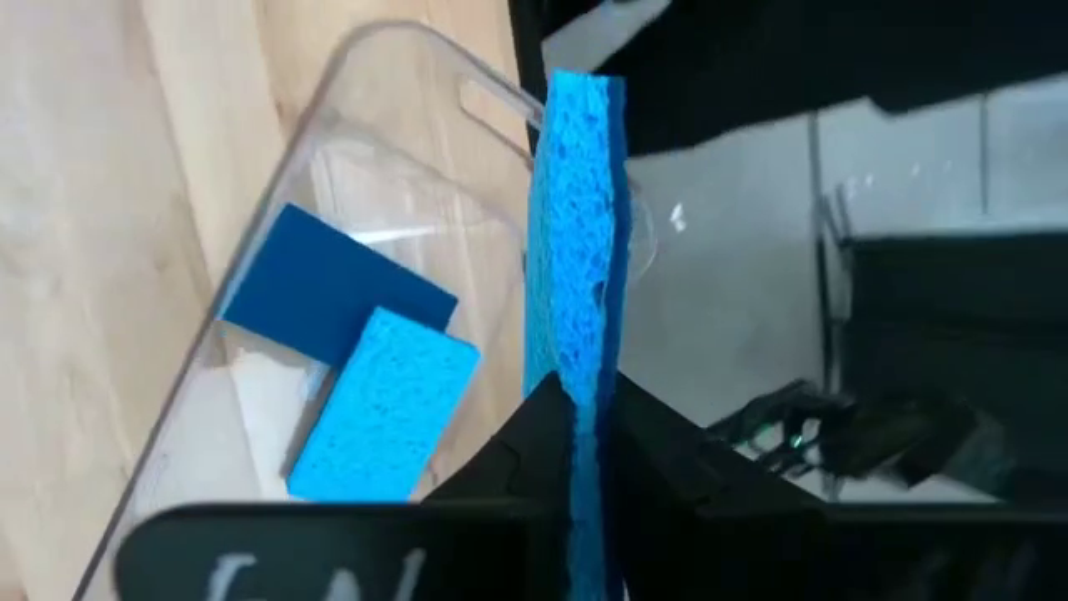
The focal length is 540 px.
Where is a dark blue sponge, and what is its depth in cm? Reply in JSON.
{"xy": [334, 301], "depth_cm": 27.5}
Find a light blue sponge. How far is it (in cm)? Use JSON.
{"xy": [384, 414], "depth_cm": 27.5}
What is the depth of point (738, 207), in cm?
178.9
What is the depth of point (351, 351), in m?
0.278
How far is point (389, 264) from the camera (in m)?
0.291
